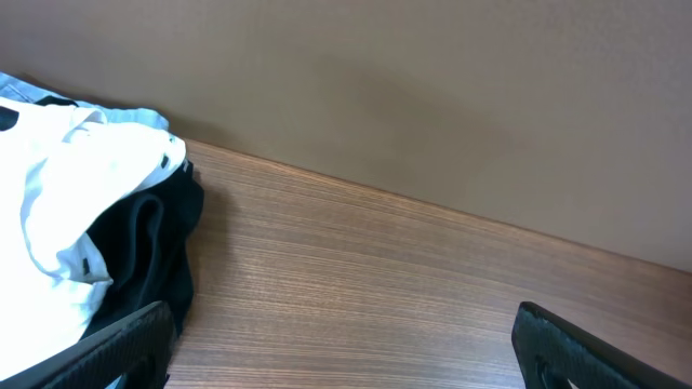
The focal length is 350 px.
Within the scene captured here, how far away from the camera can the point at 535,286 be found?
521 millimetres

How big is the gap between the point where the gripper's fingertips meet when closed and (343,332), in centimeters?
33.6

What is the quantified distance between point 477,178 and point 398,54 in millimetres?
222

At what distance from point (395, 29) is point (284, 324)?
1.036 ft

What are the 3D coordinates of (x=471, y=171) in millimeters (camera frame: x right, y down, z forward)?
(152, -29, 427)

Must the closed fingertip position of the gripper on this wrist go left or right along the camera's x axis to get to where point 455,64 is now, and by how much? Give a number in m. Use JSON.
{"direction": "right", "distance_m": 0.089}

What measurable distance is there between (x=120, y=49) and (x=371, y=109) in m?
0.236

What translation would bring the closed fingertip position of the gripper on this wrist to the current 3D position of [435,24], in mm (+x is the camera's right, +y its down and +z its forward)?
(65, -157, 156)

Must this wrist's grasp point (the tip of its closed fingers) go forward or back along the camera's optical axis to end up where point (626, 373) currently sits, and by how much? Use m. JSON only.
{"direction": "back", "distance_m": 0.036}

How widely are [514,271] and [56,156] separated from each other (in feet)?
1.804

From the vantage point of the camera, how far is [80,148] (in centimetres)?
25.6

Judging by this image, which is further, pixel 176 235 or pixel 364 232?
pixel 364 232

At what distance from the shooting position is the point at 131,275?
26.6 centimetres

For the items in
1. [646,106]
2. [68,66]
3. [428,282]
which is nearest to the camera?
[646,106]

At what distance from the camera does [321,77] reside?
1.034ft

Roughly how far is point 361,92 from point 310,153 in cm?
13.6

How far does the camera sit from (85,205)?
0.772 feet

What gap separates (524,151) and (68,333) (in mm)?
433

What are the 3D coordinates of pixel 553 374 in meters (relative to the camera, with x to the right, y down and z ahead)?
(0.048, 0.042, 0.081)

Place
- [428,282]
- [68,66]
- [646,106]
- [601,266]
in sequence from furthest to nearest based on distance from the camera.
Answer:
[601,266] > [428,282] > [68,66] > [646,106]

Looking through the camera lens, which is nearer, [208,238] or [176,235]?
[176,235]

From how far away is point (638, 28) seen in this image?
233 millimetres

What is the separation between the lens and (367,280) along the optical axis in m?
0.443

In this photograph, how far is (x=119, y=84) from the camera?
1.184 ft

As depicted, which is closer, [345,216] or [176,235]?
[176,235]

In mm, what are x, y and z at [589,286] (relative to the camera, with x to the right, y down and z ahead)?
(388, 146, 554)

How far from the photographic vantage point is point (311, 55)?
294 millimetres
